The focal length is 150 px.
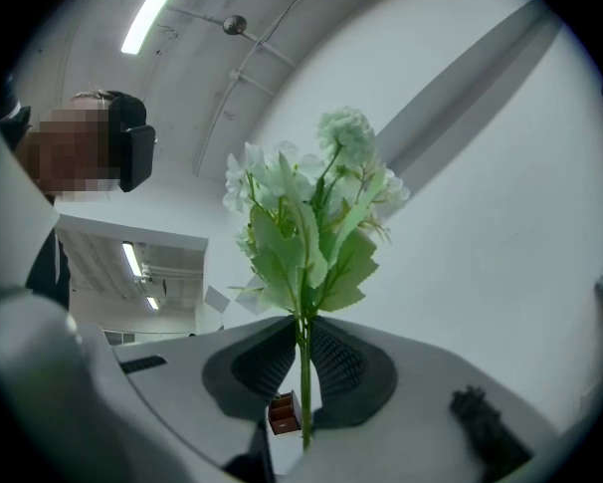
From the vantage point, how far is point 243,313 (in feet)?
3.391

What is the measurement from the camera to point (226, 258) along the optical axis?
1.238 metres

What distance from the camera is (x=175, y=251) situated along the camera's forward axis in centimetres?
249.1

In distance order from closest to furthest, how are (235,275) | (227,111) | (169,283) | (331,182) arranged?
1. (331,182)
2. (235,275)
3. (227,111)
4. (169,283)

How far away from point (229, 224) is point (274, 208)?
151.0 centimetres

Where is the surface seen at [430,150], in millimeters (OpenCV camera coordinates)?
(428, -303, 357)

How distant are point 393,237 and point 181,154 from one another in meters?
2.498

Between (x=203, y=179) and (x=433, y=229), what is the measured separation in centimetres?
234.4

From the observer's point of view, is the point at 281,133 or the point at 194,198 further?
the point at 194,198

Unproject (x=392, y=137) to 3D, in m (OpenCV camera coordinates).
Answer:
(0.287, -0.328, 0.372)

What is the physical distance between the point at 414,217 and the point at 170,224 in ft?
5.853

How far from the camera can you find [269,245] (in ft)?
0.366

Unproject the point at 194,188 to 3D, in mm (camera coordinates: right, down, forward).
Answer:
(-1321, -647, 1571)

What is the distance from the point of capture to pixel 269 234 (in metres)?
0.111

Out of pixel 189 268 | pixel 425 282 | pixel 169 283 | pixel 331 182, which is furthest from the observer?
pixel 169 283

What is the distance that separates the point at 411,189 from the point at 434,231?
6.15 inches

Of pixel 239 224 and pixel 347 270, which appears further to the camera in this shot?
pixel 239 224

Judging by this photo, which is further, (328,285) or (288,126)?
(288,126)

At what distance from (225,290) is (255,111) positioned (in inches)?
72.99

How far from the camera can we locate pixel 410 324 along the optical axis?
0.360m

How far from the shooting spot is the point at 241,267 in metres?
1.002

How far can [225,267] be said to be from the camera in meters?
1.179

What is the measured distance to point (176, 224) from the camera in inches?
47.61
